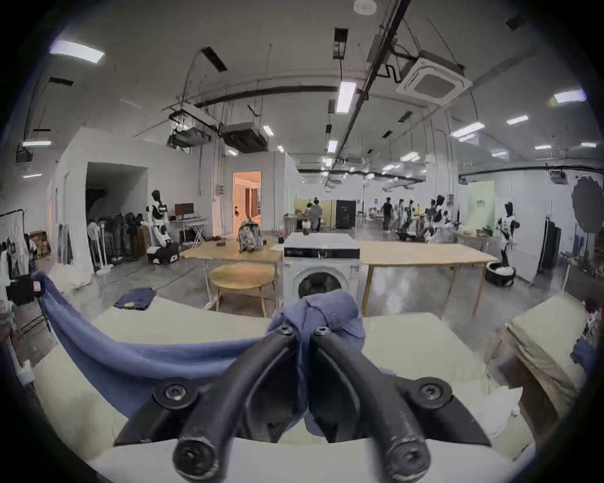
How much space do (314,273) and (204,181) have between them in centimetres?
581.9

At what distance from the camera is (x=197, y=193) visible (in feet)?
17.986

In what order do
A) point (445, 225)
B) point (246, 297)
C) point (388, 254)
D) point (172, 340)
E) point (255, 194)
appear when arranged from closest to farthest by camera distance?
1. point (172, 340)
2. point (388, 254)
3. point (246, 297)
4. point (445, 225)
5. point (255, 194)

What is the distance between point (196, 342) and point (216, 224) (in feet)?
19.542

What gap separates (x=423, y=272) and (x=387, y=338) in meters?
3.093

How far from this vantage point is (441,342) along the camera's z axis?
0.587m

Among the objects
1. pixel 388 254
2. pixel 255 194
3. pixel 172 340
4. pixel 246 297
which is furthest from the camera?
pixel 255 194

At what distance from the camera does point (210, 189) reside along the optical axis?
544.3 centimetres

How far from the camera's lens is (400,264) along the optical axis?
1.262 m

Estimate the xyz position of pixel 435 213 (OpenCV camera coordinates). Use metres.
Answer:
(3.020, -0.633, 3.286)

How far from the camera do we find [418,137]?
535.7 cm

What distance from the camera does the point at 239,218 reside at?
6.686m

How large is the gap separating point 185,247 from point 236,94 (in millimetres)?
4208

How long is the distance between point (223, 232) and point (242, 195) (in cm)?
158.9

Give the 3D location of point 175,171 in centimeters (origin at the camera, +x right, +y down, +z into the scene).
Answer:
(-402.2, -224.1, 448.3)

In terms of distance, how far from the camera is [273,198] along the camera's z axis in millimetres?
6166

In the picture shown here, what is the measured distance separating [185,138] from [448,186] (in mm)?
8895

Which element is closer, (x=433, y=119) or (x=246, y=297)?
(x=246, y=297)

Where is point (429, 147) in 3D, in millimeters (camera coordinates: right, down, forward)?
(4663, -3445, 4870)

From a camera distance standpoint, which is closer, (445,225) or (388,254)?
(388,254)

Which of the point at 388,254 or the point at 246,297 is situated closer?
the point at 388,254

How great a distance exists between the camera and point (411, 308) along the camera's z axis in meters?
1.924

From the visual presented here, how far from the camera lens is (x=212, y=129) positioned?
14.587 feet
